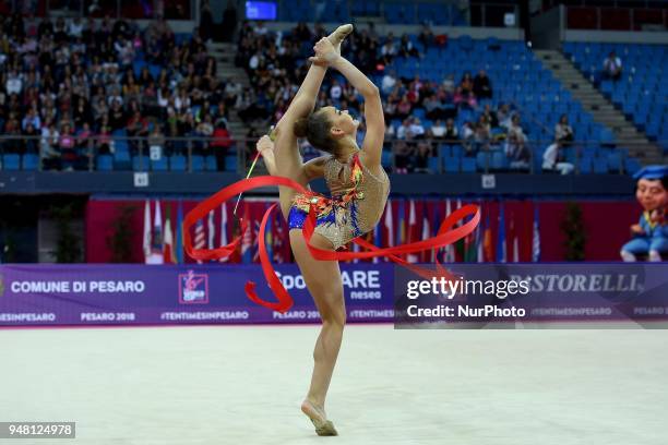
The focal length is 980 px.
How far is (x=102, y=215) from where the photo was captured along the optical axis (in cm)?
2356

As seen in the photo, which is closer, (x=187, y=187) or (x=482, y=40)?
(x=187, y=187)

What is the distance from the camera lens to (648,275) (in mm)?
16000

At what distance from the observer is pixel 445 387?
8.35 m

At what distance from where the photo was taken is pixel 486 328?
1485 cm

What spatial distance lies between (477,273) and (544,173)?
964cm

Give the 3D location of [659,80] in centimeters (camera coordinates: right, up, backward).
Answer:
(996, 435, -2991)

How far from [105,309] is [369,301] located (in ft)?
14.2

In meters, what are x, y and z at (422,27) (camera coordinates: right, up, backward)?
(2.75, 6.03, -30.27)

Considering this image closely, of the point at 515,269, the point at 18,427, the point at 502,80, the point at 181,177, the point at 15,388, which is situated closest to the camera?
the point at 18,427

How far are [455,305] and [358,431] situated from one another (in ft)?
30.6

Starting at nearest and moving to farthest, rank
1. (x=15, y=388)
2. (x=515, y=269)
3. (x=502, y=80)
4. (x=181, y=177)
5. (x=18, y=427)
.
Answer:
(x=18, y=427), (x=15, y=388), (x=515, y=269), (x=181, y=177), (x=502, y=80)

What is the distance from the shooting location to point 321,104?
81.4ft

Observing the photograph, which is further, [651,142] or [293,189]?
[651,142]

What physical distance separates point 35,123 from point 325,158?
696 inches

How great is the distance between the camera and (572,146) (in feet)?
84.2

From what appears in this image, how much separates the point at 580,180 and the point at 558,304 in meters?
9.47

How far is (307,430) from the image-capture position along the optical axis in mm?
6453

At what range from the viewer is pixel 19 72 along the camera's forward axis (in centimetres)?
2419

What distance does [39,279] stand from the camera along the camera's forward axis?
15578 millimetres

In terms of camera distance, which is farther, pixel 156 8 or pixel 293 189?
pixel 156 8

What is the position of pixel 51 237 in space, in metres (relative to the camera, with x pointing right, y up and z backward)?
(-7.30, -0.38, -25.31)

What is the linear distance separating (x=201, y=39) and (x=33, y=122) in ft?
21.4
